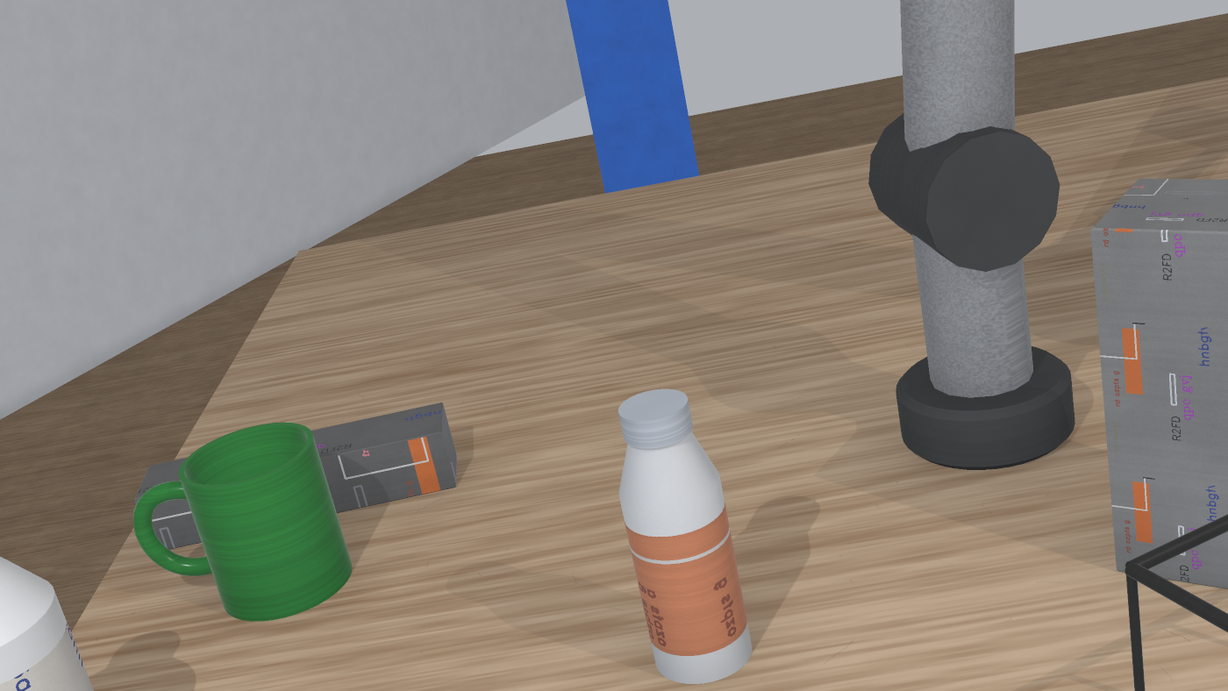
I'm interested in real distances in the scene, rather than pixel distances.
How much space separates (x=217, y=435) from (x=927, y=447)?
0.499 meters

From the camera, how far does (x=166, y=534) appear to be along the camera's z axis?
0.880 meters

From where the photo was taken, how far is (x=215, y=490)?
29.82 inches

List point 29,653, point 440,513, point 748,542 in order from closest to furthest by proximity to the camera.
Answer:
point 29,653 < point 748,542 < point 440,513

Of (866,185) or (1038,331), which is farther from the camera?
(866,185)

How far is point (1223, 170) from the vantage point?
3.701 feet

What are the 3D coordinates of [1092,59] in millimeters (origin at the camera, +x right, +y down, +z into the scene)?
(1515, -907, 4743)

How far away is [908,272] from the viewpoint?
106.2 cm

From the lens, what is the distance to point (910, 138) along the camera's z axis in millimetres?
752

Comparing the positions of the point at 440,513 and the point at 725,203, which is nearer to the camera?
the point at 440,513

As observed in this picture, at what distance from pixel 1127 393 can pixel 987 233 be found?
0.131 metres

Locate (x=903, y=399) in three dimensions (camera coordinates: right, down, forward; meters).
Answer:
(0.156, 0.029, 0.807)

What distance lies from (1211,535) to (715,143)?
4285 mm

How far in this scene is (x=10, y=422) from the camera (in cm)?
361.6

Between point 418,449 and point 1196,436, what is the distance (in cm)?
43.6

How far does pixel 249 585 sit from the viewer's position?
0.778 m

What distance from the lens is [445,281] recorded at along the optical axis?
1.244 meters
